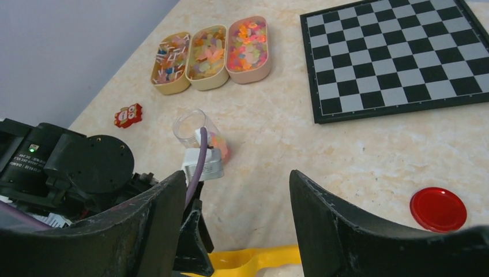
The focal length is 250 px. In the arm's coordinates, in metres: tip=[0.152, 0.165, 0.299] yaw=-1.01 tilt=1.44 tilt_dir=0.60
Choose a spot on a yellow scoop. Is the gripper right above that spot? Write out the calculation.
Yellow scoop: pixel (234, 264)
Spot straight below the gripper: (295, 250)
Offset right in the image: about -0.094 m
Offset up in the image: about -0.018 m
Image right, in the arm's axes = (cos(yaw), sin(yaw)) = (cos(-1.01), sin(-1.01)) = (0.532, -0.847)
Image up, in the arm's axes = (-sin(yaw), cos(yaw)) = (0.847, 0.532)
Move = offset right * image right + offset up * image up = -0.094 * (0.532, -0.847) + (-0.018) * (0.847, 0.532) = (-0.065, 0.070) m
New position = tip + move = (0.152, 0.165) + (-0.065, 0.070) = (0.087, 0.235) m
Length of the move = sqrt((-0.065)^2 + 0.070^2) = 0.096 m
Lined up (within 0.02 m)? 0.096 >= 0.02, so no
